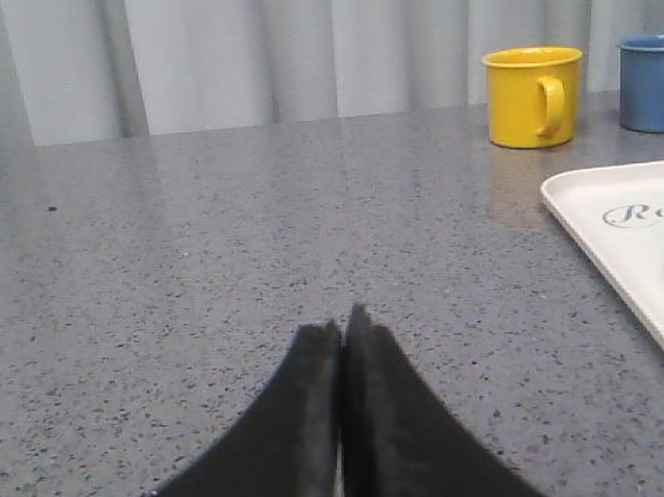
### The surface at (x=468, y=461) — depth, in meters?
roughly 0.078 meters

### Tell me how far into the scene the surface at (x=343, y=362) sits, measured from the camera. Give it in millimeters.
roughly 116 millimeters

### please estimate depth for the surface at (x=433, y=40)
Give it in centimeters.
roughly 70.6 centimeters

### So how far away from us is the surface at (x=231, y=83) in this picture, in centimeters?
roughly 70.8 centimeters

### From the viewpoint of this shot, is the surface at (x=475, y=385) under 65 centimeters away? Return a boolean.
true

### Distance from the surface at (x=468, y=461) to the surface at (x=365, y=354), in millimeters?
roughly 31 millimeters

